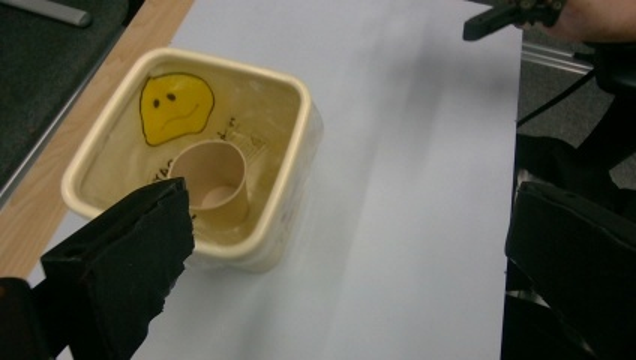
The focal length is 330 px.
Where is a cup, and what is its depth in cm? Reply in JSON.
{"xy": [209, 164], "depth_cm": 33.7}
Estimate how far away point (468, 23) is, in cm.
27.8
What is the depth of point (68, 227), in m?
0.376
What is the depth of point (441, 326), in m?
0.331
